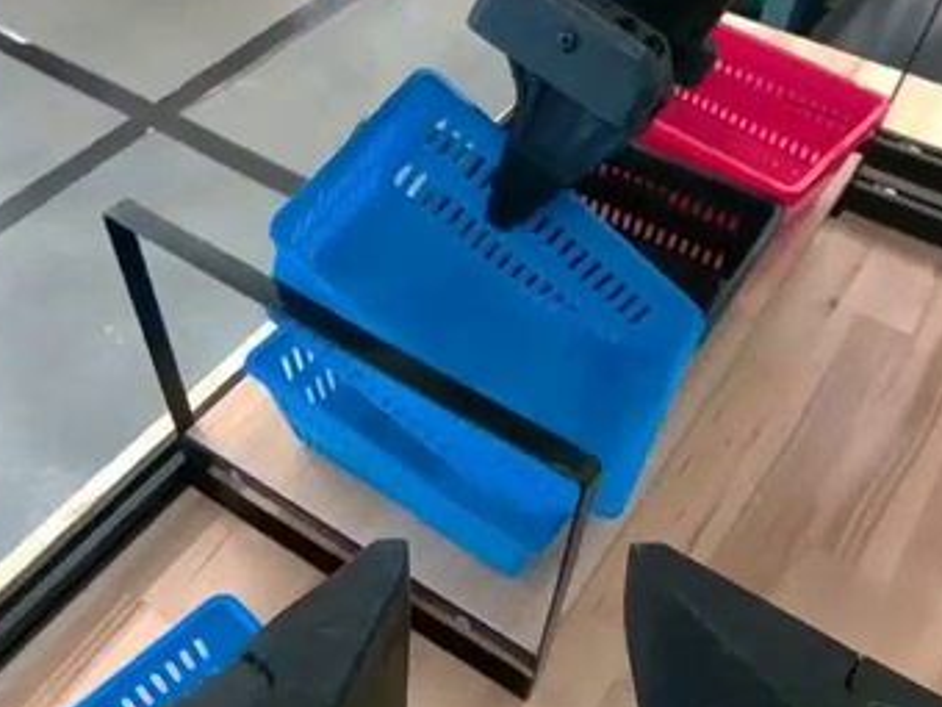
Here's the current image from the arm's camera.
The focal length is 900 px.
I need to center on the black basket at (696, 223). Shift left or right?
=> right
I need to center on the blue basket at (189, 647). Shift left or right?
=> left
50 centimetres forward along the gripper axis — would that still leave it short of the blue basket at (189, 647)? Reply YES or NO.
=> NO
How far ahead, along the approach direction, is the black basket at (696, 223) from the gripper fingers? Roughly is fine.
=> 39 centimetres
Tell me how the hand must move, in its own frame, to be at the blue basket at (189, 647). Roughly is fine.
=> 12 centimetres to the left, then 16 centimetres down, then 22 centimetres forward
